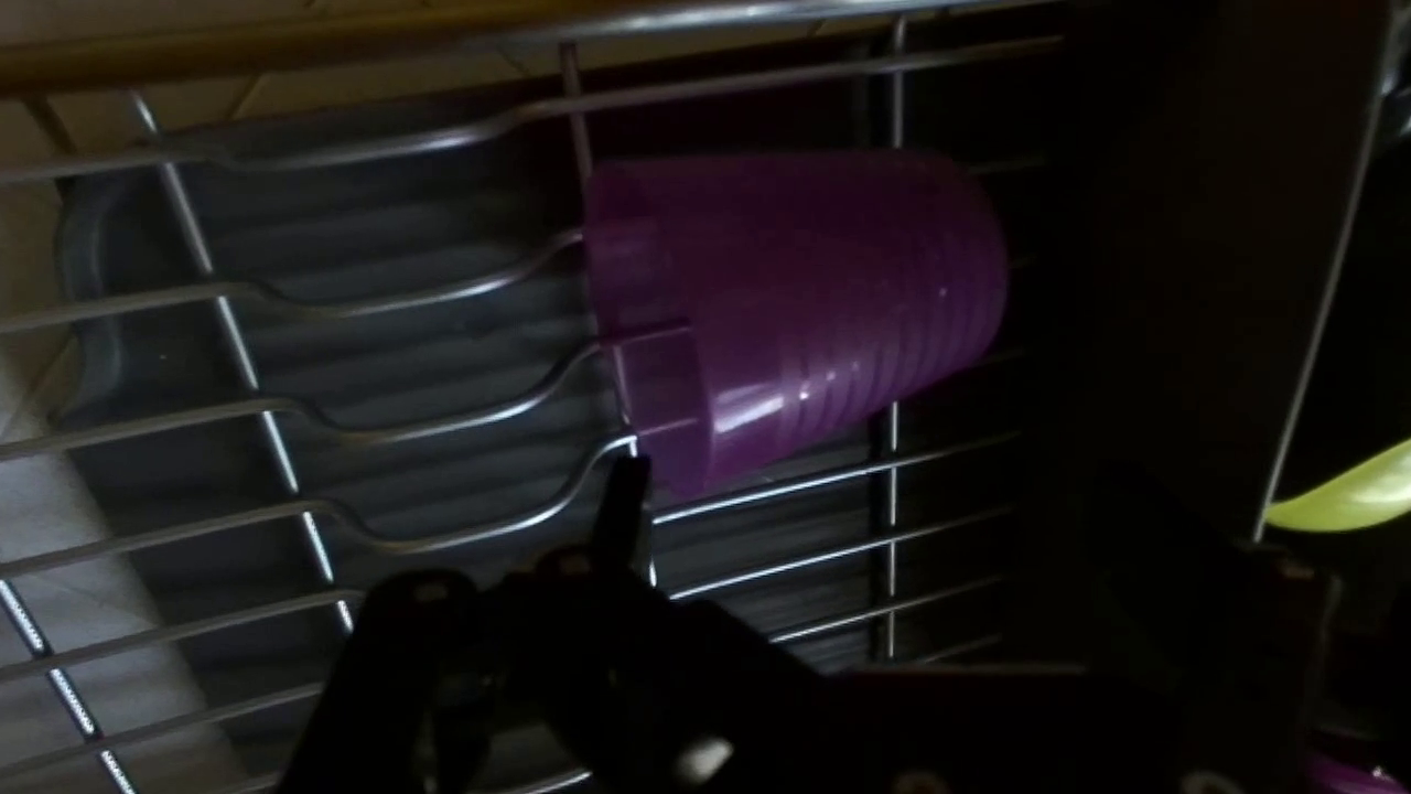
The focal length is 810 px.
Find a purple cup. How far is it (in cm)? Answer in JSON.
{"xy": [815, 288], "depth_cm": 16.1}
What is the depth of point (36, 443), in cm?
20.0
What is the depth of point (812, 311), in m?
0.160
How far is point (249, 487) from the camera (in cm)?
21.9
